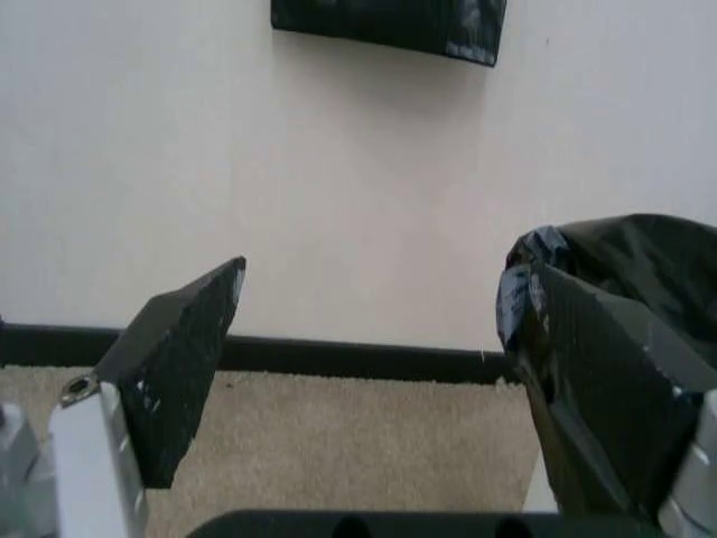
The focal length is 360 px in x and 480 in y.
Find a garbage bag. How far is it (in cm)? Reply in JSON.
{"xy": [456, 28], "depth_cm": 45.0}
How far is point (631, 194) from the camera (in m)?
0.604
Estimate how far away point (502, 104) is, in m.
0.535
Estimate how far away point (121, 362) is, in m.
0.073
